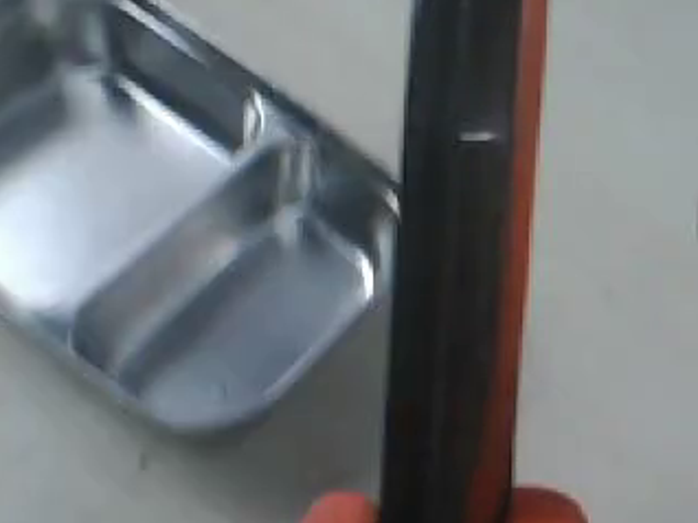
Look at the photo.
Query: Find the real distance, not the image one, between pixel <93, 515> and pixel <288, 245>. Round it.
Result: I get 14 cm.
Query: How far back from the lens is pixel <93, 515>? Round it.
Result: Somewhere near 44 cm.
Query: What depth would a depth sensor at the camera report for pixel <288, 245>? Round it.
Result: It's 50 cm away.
Query: In this picture, how far from the camera is pixel <345, 482>? Round it.
Result: I'd estimate 45 cm.
Query: What's the z-distance of pixel <556, 321> from the camera? Round it.
Result: I'd say 49 cm.
Query: Which is the more distant of pixel <376, 97> and pixel <161, 234>?
Result: pixel <376, 97>
Query: How far away does pixel <126, 192> sit from the point where this was shot? Round it.
Result: Close to 51 cm.
Query: Tell me the distance between pixel <376, 97> and pixel <556, 321>. Round it.
Result: Somewhere around 15 cm.
